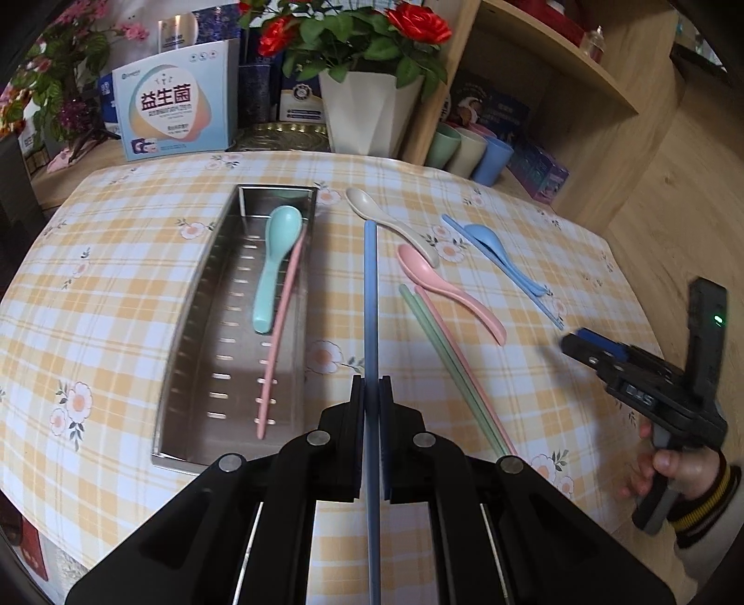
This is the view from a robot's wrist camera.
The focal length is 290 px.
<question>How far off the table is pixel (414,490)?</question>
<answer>133 mm</answer>
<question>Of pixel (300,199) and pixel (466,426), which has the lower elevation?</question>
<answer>Pixel (466,426)</answer>
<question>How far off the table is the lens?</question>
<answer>210 mm</answer>
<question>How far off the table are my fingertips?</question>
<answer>87 mm</answer>
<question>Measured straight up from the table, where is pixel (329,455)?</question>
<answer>125 mm</answer>
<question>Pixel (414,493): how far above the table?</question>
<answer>132 mm</answer>
